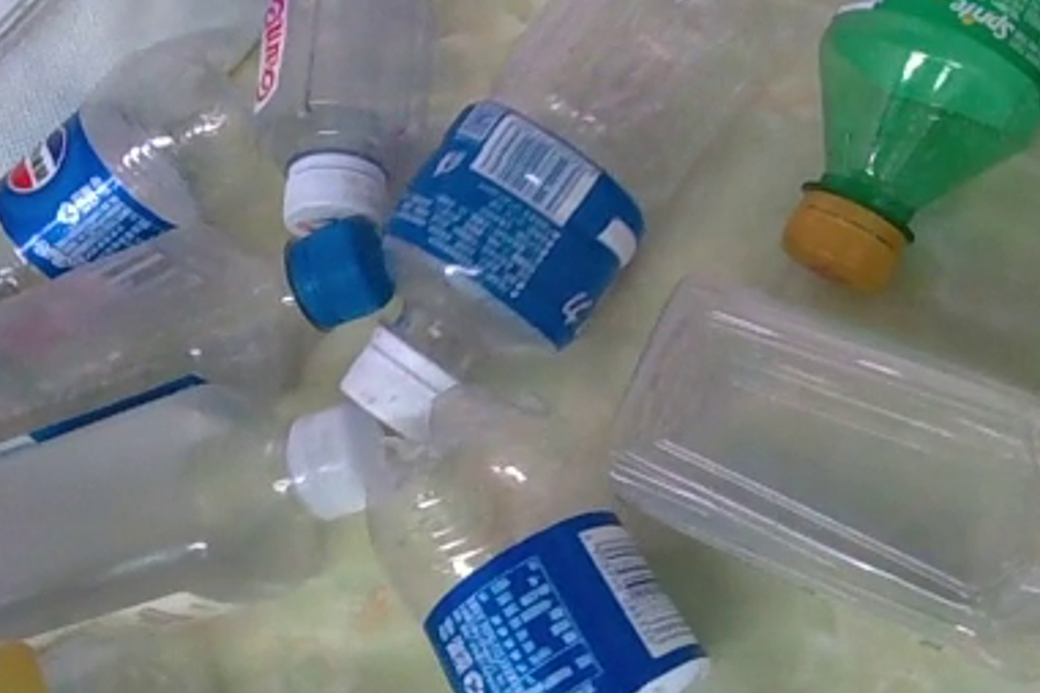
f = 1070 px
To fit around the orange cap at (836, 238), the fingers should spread 0.8 inches.
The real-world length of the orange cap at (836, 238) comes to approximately 1.1 inches.
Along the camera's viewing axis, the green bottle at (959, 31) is 10.2 inches out.
